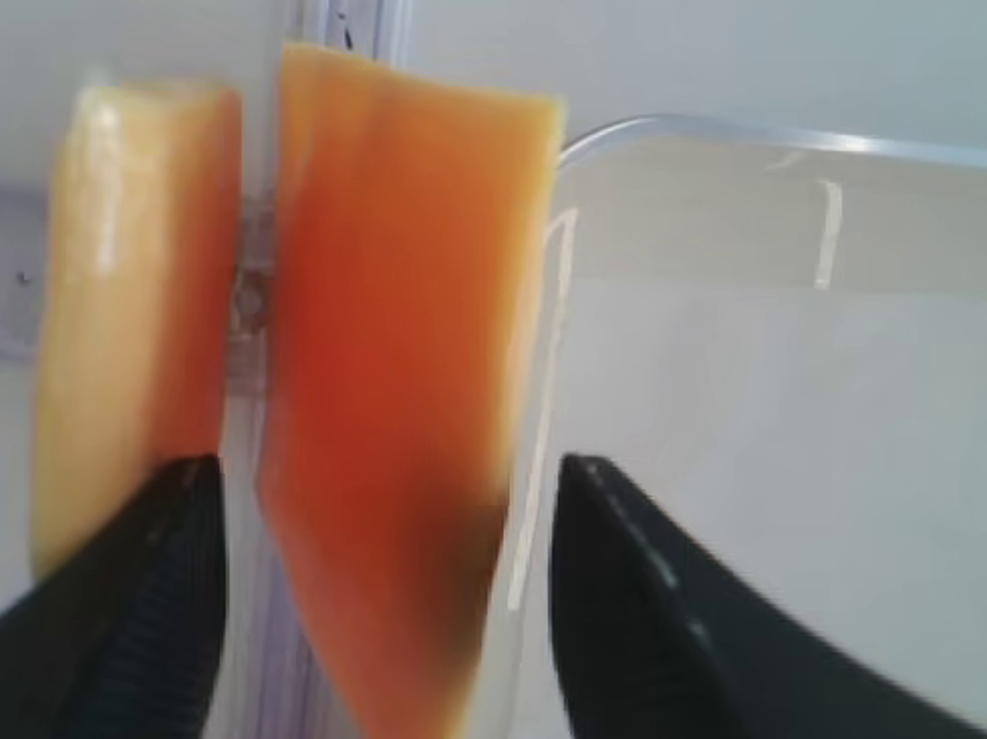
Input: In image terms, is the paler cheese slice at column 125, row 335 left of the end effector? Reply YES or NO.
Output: YES.
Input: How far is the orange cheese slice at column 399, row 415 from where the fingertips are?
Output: 1.1 centimeters.
